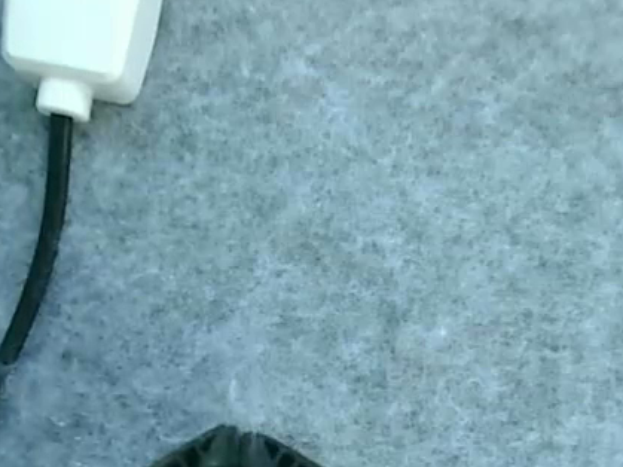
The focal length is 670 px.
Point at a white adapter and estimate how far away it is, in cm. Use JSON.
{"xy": [79, 27], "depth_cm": 14.5}
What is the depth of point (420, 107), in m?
0.16
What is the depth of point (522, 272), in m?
0.16
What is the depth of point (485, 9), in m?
0.17
